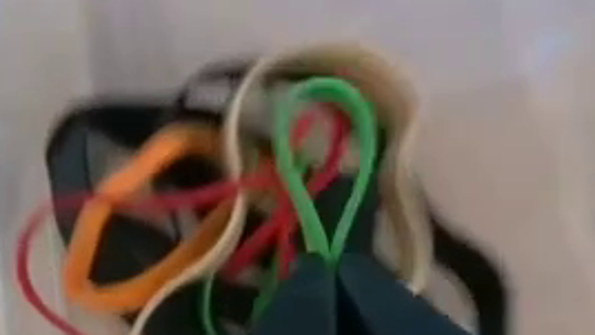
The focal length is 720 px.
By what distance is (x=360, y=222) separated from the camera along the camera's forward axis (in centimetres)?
18.9

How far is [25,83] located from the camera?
0.217m

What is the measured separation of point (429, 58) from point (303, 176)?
0.086 meters

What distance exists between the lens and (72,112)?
0.203 m

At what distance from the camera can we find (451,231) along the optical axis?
0.221 meters

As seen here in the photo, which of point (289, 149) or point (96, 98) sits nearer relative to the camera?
point (289, 149)

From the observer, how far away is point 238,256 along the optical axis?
17.8 cm

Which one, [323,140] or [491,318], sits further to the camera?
[491,318]

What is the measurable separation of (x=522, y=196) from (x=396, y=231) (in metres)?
0.069

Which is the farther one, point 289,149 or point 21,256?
point 21,256

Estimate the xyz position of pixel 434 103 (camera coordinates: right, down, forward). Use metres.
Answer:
(0.046, -0.022, 0.245)

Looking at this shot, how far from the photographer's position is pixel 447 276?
21.4cm

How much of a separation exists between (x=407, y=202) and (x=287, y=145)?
37mm

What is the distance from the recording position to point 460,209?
0.238 m

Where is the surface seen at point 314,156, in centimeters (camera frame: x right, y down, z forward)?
(0.4, -0.3, 19.0)

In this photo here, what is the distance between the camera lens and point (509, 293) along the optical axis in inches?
9.24

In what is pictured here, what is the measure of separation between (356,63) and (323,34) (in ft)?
0.148

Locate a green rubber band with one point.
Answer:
(320,158)
